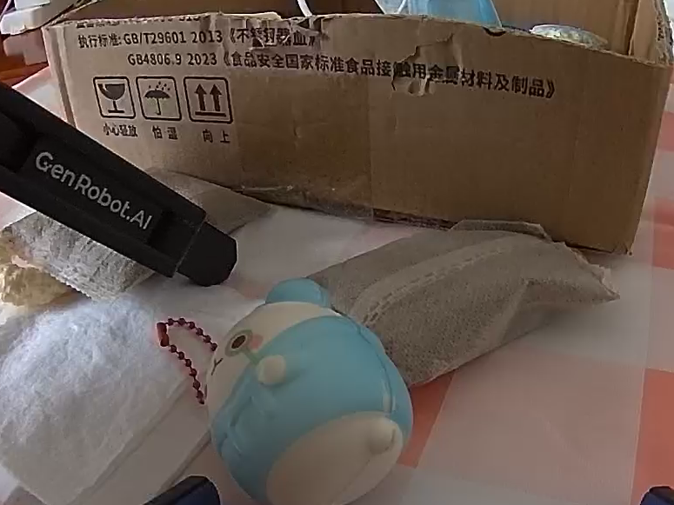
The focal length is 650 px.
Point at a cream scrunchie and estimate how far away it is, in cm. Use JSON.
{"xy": [20, 286], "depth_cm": 18.7}
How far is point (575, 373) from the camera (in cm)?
18.9
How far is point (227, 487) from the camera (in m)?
0.15
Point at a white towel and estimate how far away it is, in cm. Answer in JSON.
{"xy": [59, 392], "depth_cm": 16.6}
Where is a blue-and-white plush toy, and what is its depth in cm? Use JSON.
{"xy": [310, 411], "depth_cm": 12.6}
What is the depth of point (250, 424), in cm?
12.7
